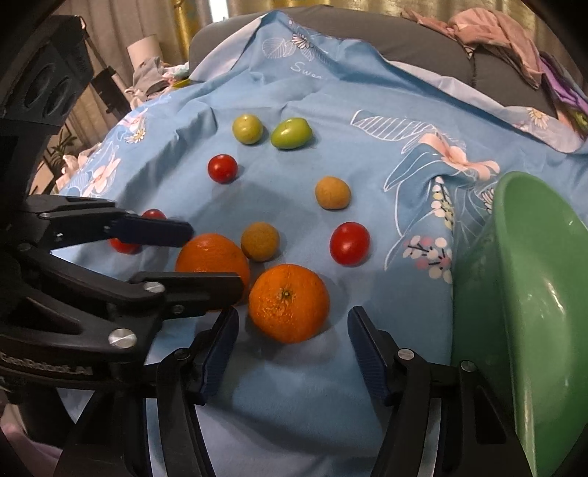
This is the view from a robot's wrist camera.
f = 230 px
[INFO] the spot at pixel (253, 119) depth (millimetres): 221
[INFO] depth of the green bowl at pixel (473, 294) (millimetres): 76
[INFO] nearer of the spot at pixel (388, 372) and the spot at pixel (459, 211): spot at pixel (388, 372)
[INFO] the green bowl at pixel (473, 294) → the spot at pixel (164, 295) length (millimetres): 125
